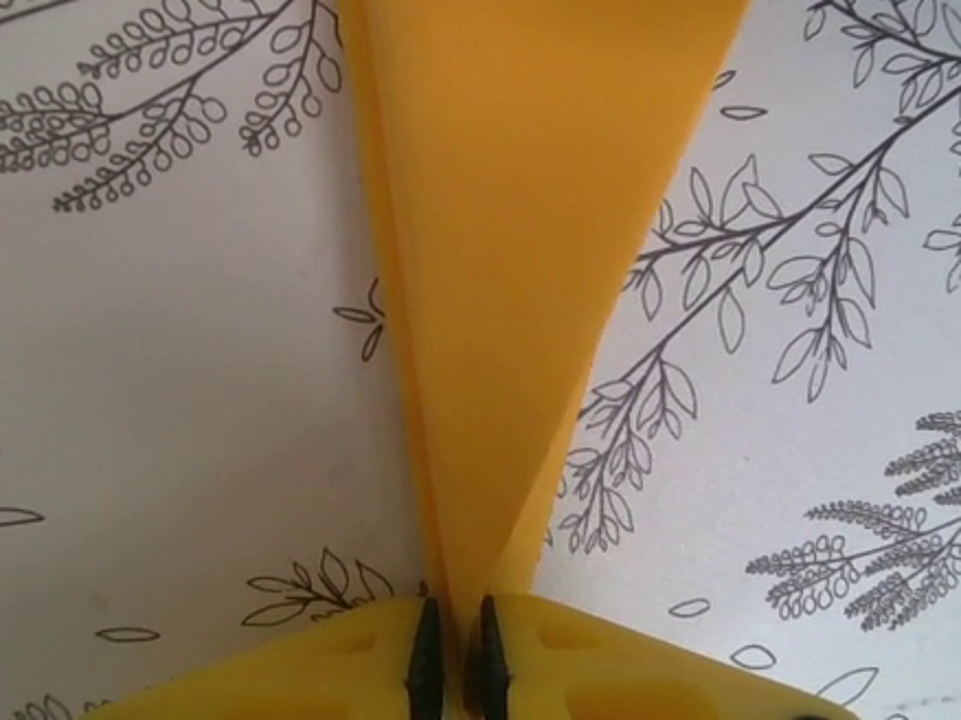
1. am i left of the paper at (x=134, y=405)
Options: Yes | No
No
